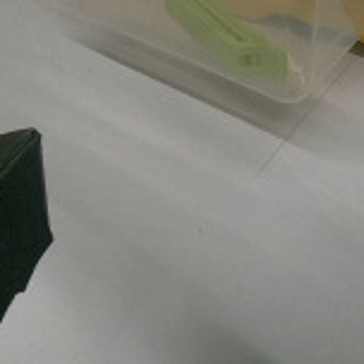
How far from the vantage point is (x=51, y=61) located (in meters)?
0.225

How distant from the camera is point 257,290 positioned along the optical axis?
5.77 inches

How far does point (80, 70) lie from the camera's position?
21.9 centimetres

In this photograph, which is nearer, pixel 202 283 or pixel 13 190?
pixel 13 190

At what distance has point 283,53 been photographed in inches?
5.85

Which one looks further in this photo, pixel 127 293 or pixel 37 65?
pixel 37 65

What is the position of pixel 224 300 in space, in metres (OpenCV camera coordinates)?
(0.012, 0.032, 0.145)

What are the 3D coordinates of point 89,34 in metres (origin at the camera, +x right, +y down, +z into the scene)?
(-0.042, -0.068, 0.237)

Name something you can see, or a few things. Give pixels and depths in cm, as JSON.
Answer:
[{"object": "small pale green clip", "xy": [226, 27], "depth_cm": 15.4}]

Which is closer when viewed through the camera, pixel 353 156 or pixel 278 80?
pixel 278 80

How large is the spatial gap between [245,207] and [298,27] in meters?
0.058

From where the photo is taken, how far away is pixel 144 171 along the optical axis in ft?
0.587

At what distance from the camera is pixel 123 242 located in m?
0.160

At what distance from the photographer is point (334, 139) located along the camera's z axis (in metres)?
0.184

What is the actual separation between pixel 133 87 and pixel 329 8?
9.1 cm

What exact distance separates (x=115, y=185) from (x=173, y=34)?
0.175ft

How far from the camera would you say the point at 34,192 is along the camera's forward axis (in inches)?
3.68

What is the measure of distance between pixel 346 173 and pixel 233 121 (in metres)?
0.046
